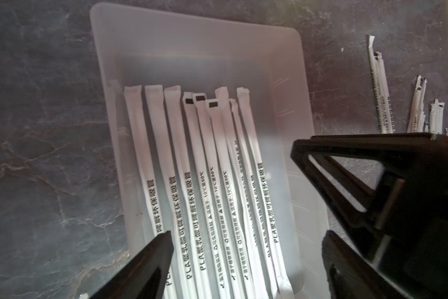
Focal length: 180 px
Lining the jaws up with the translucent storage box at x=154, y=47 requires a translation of 0.089 meters left and 0.086 meters up.
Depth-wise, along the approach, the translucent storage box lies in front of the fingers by 0.130 meters.
